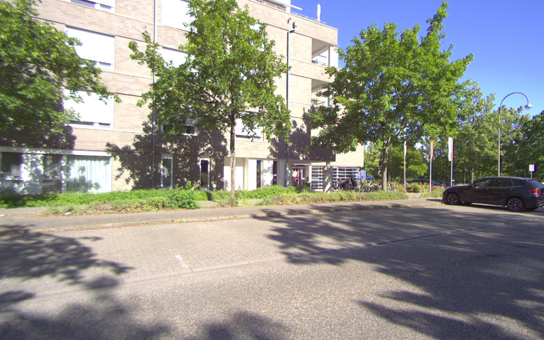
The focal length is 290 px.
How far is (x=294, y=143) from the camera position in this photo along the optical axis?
814 inches

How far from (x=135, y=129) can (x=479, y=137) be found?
30.5 meters

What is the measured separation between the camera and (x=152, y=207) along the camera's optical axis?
10.5m

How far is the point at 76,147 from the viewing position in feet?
47.5

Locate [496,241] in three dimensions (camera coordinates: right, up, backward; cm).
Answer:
(527, -161, -684)

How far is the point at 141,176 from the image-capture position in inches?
625

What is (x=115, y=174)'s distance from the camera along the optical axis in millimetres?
15253

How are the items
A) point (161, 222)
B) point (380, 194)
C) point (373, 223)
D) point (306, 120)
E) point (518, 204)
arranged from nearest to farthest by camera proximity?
point (161, 222) → point (373, 223) → point (518, 204) → point (380, 194) → point (306, 120)

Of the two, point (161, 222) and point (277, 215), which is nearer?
point (161, 222)

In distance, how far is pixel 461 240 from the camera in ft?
22.7

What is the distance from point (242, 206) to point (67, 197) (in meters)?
7.10

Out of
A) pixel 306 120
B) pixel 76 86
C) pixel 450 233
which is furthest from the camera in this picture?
pixel 306 120

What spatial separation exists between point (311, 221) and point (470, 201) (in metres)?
11.8

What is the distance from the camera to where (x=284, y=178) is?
20.4 metres

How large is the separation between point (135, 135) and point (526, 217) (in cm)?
1764

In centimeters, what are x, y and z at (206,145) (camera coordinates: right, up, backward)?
(-388, 140, -1756)

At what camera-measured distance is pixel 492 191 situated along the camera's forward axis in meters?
14.0

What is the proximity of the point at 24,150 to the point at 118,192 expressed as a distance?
5.07m

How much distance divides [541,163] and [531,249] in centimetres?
4080

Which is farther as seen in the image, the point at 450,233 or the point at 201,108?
the point at 201,108

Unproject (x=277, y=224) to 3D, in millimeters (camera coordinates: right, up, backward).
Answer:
(158, -1507, -8483)

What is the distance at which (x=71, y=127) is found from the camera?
14.3 metres

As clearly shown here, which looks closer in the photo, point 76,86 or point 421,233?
point 421,233
